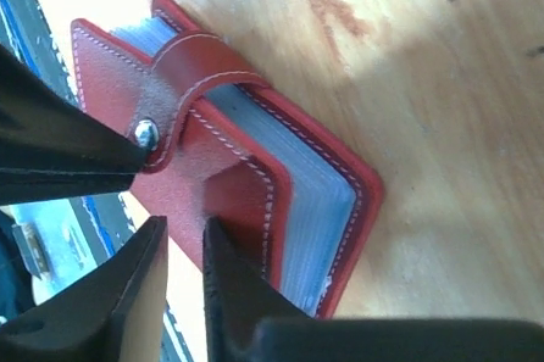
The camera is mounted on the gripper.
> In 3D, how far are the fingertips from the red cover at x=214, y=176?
1.0 in
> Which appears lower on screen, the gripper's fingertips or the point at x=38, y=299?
the point at x=38, y=299
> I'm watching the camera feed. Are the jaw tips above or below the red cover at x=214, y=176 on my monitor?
below
